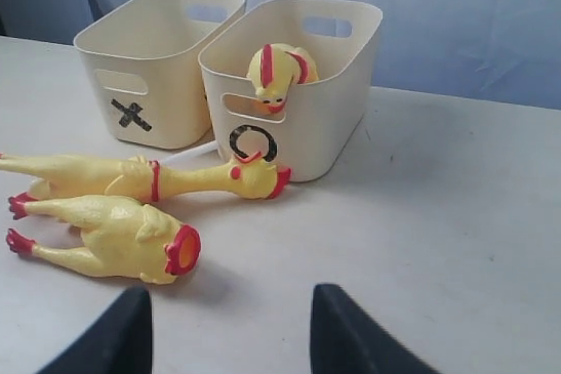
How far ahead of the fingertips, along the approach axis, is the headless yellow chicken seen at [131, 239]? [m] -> 0.337 meters.
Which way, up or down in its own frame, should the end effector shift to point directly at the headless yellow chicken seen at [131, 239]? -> Down.
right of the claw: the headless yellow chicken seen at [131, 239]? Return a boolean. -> False
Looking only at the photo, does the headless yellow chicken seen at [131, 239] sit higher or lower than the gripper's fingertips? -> Higher.
